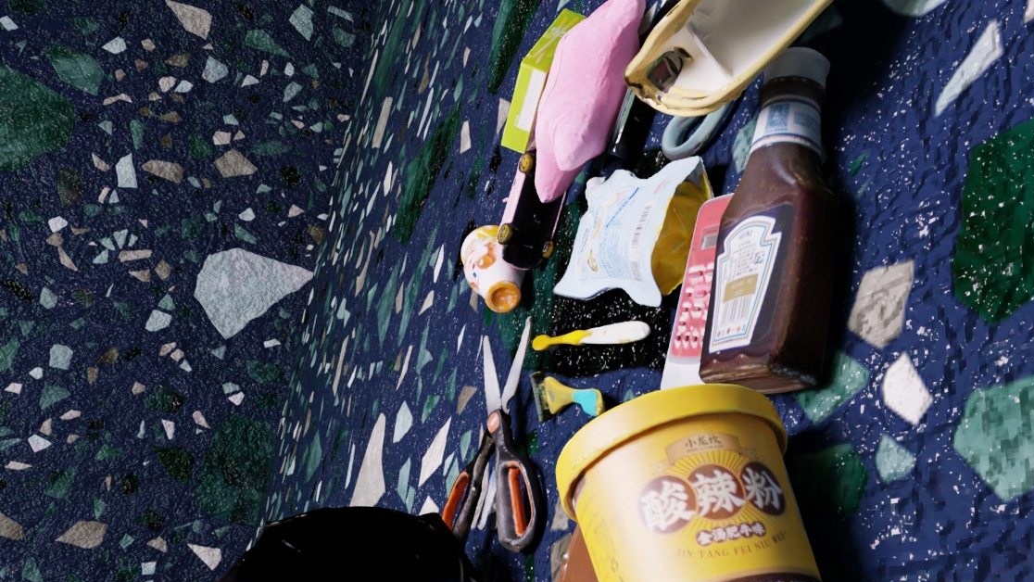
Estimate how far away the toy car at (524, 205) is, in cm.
82.5
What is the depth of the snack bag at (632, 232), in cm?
65.0
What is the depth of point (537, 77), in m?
0.809
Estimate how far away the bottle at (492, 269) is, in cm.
86.5
